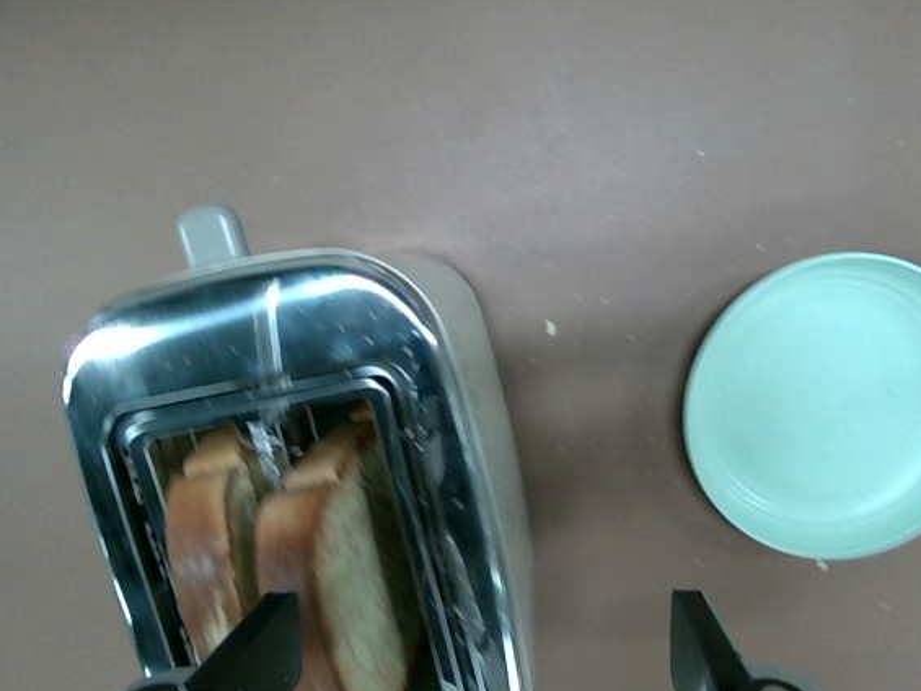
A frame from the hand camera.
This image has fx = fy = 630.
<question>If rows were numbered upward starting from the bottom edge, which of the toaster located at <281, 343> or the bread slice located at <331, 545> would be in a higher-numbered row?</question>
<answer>The toaster</answer>
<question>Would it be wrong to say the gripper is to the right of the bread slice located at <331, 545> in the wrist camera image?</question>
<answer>No</answer>
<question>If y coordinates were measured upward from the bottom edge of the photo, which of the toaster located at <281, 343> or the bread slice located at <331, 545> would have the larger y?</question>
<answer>The toaster</answer>
